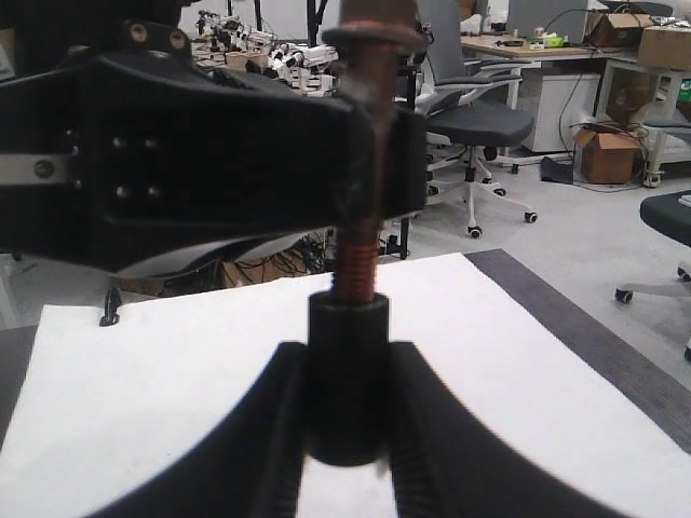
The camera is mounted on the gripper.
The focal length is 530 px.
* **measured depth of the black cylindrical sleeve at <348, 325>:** 11 cm.
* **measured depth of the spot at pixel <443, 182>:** 300 cm.
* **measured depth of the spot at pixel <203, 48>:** 327 cm.
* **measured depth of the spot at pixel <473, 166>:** 276 cm.
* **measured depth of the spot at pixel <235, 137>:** 12 cm.
